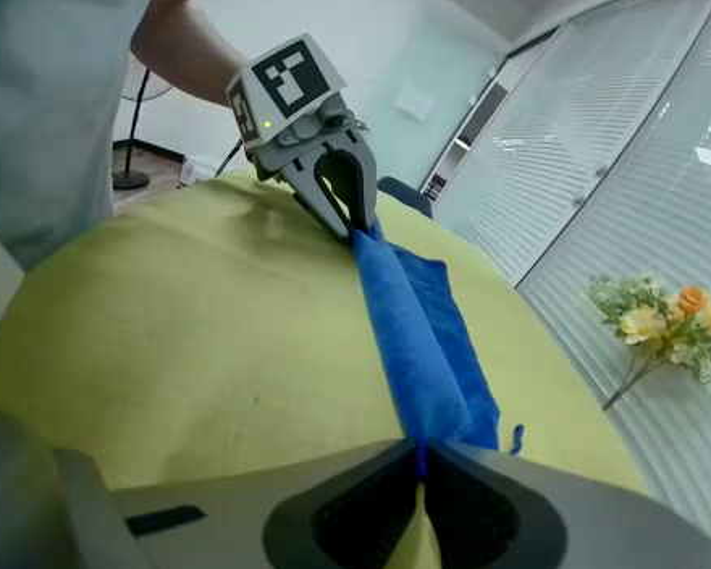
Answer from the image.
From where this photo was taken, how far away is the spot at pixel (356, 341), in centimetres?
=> approximately 15.8 centimetres
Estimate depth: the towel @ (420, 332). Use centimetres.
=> approximately 16.6 centimetres
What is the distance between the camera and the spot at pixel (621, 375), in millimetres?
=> approximately 216 millimetres
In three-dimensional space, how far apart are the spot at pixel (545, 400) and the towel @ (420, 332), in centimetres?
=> approximately 16.7 centimetres
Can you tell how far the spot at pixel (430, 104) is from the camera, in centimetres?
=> approximately 190.7 centimetres
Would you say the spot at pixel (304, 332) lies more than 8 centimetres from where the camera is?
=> yes
